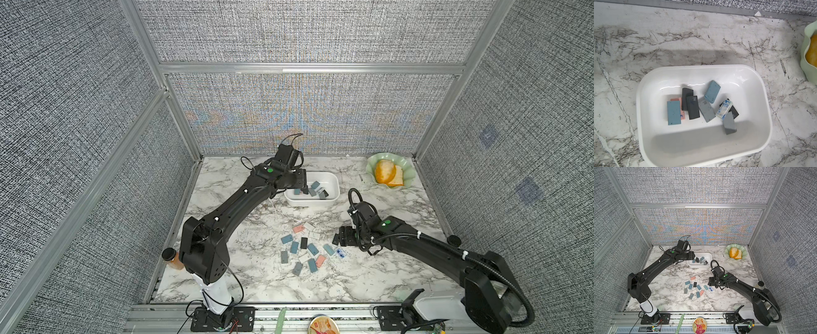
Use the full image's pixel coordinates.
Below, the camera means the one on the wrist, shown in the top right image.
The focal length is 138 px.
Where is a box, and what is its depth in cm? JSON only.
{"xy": [642, 107], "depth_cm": 22.1}
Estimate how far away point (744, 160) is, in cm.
30.9
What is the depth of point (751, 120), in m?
0.326
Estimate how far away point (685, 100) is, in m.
0.279
